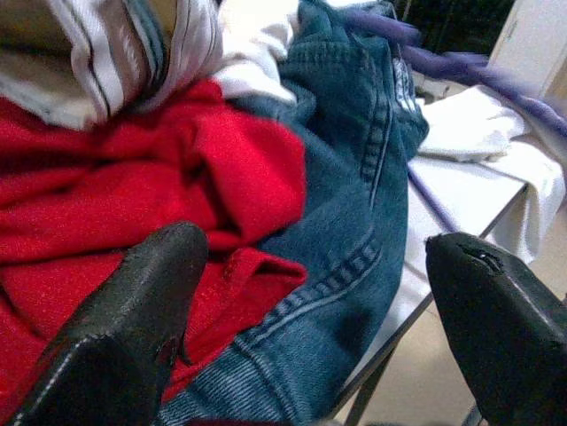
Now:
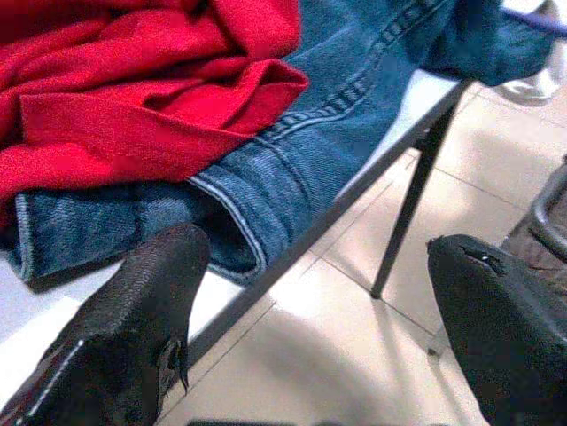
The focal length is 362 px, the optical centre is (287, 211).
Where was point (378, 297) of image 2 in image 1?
out of view
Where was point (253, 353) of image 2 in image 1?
out of view
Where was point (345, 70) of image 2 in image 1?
[352, 234]
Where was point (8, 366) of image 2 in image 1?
out of view
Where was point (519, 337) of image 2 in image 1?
on the gripper
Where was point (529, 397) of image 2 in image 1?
on the gripper
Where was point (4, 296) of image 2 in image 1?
out of view
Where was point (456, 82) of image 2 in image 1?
hidden
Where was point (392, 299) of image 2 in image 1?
out of view
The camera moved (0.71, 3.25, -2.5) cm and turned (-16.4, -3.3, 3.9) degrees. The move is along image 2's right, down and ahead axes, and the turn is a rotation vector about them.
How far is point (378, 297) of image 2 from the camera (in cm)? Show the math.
Same point in image 1: out of view, so can't triangulate
Estimated depth: about 89.2 cm
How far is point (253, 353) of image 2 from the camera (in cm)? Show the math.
Same point in image 1: out of view, so can't triangulate
Estimated depth: about 79.7 cm
